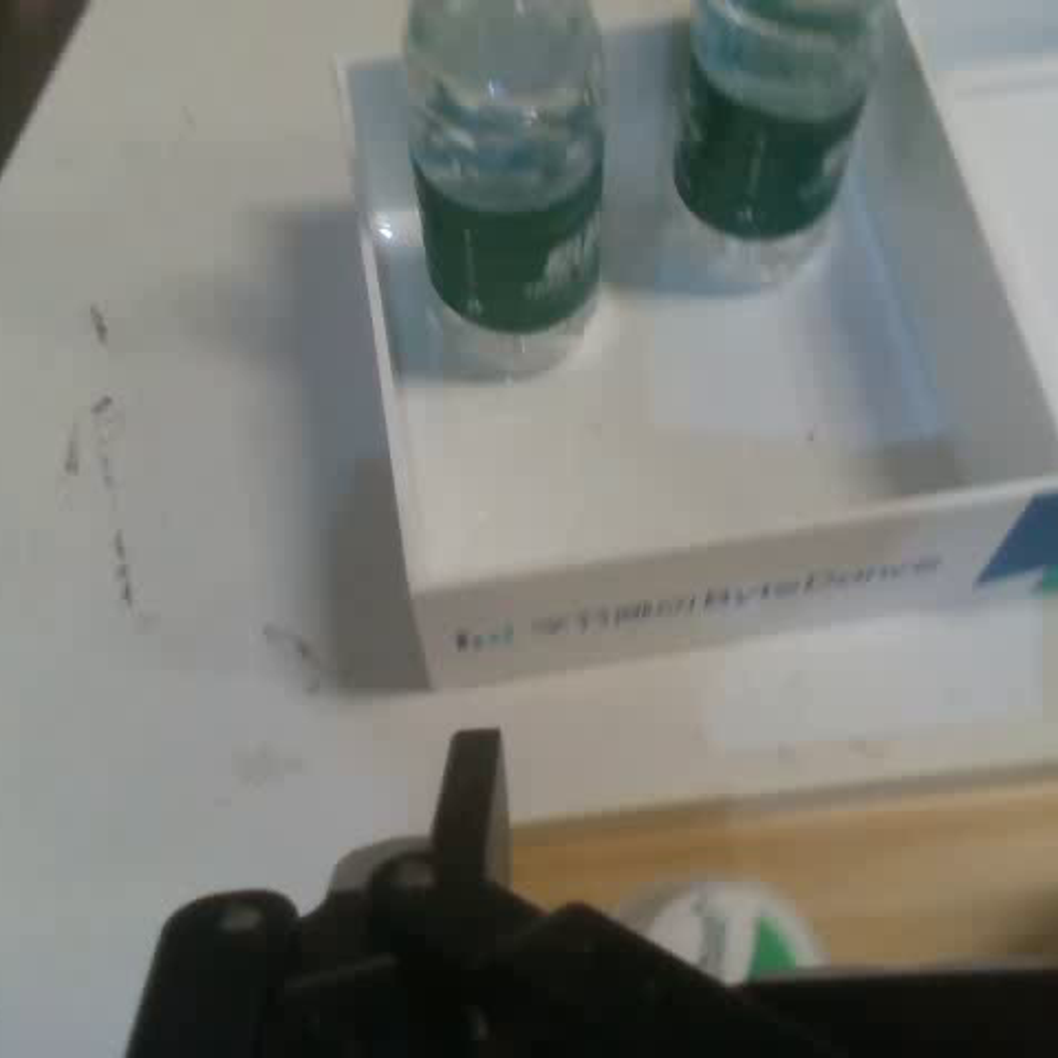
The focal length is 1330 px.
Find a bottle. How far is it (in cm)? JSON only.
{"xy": [501, 71], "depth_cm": 36.6}
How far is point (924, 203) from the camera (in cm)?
45.9
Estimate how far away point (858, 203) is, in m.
0.514
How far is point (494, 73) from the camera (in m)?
0.366
